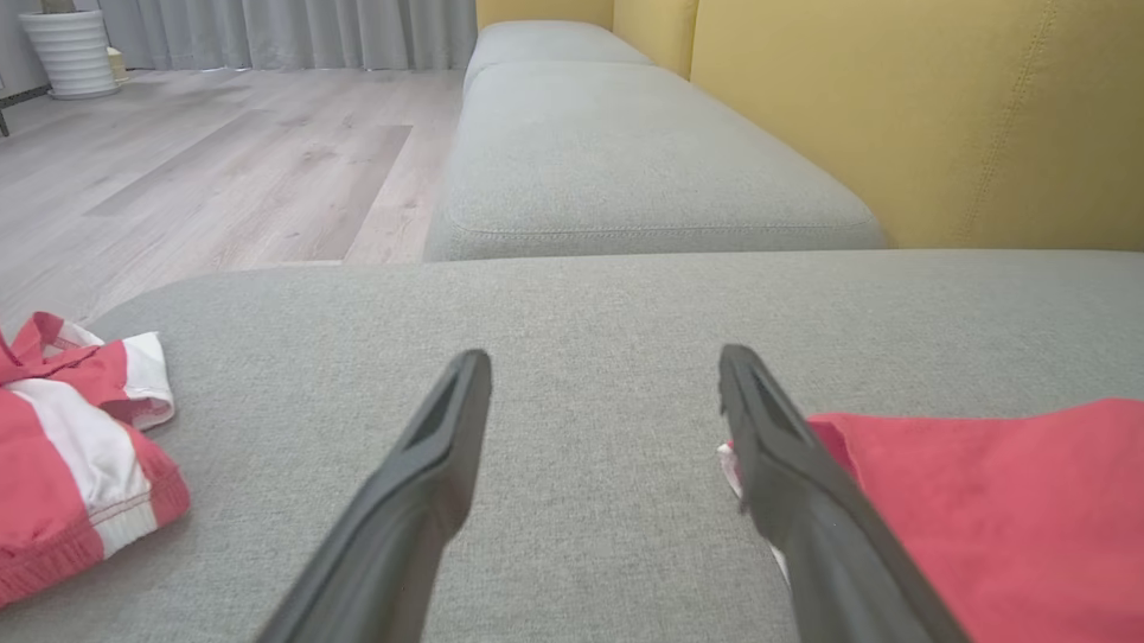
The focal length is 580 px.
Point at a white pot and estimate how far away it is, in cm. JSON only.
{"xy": [65, 36], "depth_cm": 250.5}
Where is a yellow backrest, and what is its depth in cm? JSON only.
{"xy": [983, 56], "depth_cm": 61.5}
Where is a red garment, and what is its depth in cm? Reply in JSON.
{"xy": [8, 481], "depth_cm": 21.5}
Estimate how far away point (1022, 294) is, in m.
0.440
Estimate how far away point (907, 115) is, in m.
0.731
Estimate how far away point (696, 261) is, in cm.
48.7
